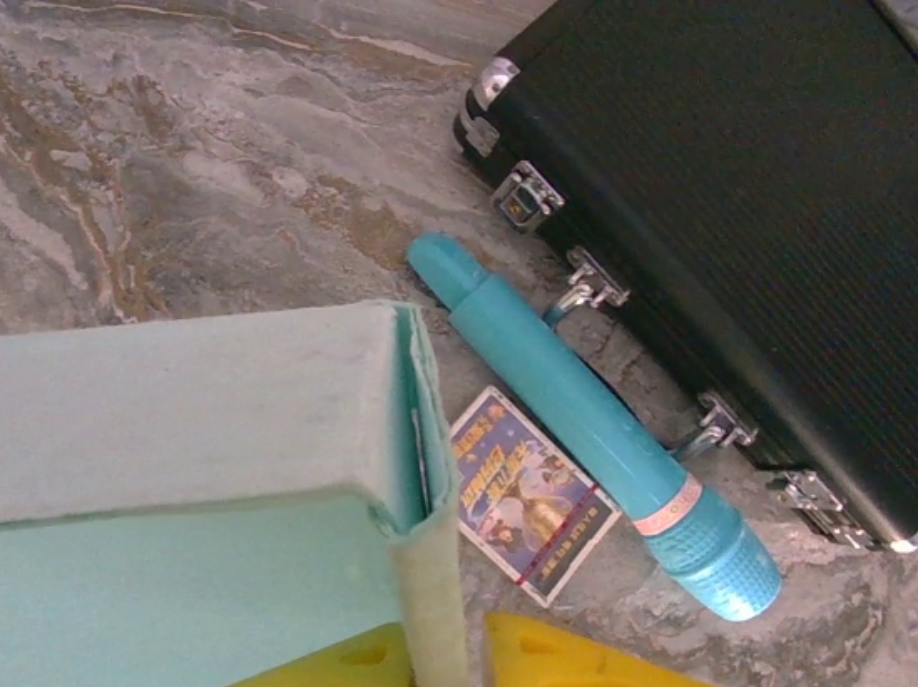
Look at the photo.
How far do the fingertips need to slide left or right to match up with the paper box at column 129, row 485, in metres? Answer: Approximately 0.029 m to the left.
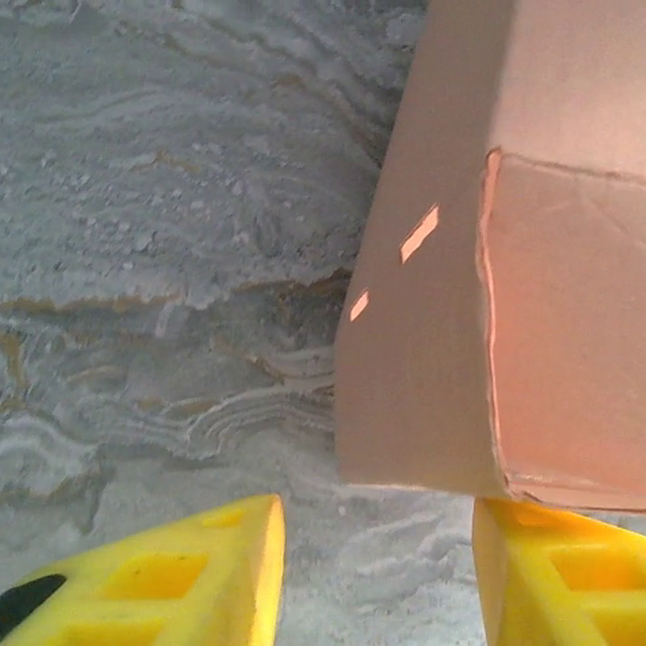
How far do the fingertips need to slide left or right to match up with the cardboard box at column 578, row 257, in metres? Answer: Approximately 0.028 m to the right.
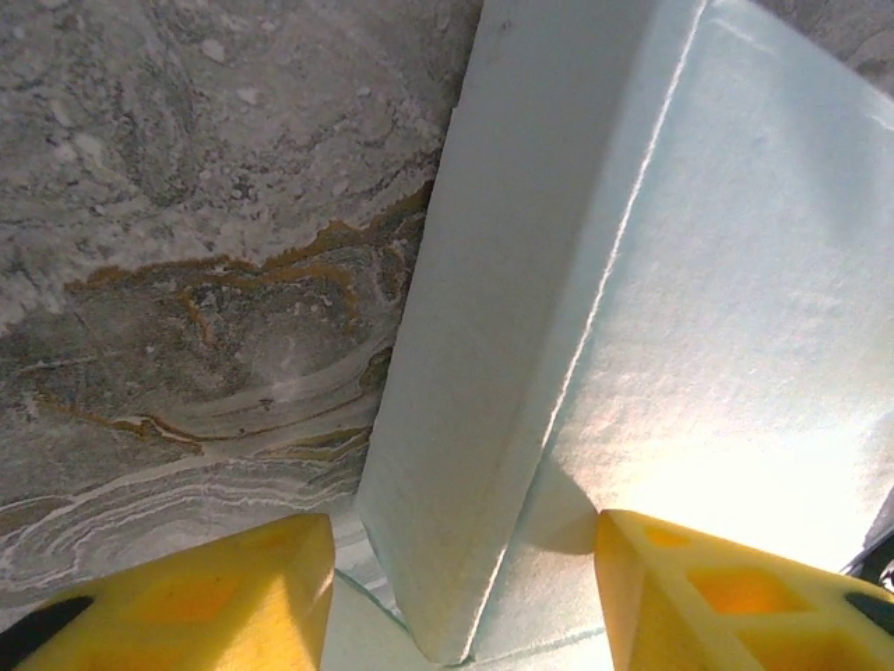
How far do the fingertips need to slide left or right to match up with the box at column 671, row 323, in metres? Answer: Approximately 0.030 m to the right.
